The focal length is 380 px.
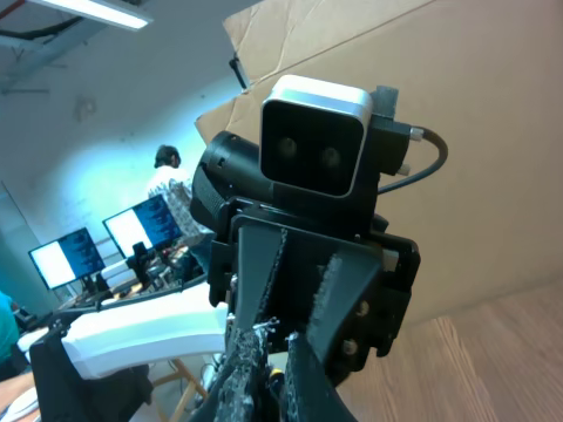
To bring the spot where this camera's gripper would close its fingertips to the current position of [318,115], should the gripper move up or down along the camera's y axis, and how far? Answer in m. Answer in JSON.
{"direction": "up", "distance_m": 0.072}

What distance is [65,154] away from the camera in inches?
148.99

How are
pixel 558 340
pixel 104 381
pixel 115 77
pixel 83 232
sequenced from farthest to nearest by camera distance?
1. pixel 115 77
2. pixel 83 232
3. pixel 558 340
4. pixel 104 381

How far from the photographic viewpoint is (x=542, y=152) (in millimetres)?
811

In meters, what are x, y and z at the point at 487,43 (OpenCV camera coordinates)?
(0.425, -0.345, 0.774)

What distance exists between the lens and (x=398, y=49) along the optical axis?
2.619ft

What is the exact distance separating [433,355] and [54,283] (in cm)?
346.5

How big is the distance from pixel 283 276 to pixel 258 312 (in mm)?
40

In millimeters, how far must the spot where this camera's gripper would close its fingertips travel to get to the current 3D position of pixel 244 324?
47

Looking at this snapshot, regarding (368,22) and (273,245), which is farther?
(368,22)

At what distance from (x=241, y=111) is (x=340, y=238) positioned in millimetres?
733

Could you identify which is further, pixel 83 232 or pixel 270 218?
pixel 83 232

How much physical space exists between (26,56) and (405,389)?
4.193 meters

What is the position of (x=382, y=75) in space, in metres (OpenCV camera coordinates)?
(0.218, -0.291, 0.813)

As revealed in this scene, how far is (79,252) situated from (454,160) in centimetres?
333.1

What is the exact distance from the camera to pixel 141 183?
3781mm

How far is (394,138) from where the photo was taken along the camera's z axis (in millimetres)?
158

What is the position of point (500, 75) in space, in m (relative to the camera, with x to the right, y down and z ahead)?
(0.458, -0.283, 0.786)

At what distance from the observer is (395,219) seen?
2.910 feet

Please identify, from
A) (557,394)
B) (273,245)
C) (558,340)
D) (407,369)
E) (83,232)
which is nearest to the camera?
(273,245)

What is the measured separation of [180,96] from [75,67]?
1037 mm

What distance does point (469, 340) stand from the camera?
81.8cm

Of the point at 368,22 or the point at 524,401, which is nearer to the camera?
the point at 524,401

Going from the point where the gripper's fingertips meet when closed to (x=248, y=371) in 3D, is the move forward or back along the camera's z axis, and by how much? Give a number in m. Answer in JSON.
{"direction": "back", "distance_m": 0.024}

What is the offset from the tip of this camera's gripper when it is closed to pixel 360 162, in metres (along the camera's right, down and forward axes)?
(0.033, -0.055, 0.068)

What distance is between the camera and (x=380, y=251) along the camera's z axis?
0.596ft

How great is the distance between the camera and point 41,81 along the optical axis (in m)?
3.639
